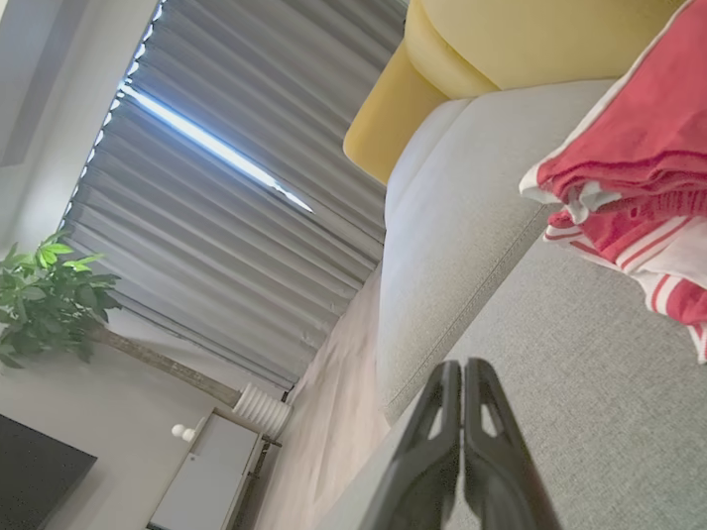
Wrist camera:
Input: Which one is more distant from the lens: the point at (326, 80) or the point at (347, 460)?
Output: the point at (326, 80)
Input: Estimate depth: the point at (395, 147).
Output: about 2.80 m
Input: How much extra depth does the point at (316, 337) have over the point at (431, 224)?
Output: about 3.20 m
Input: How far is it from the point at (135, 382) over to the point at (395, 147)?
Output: about 2.31 m
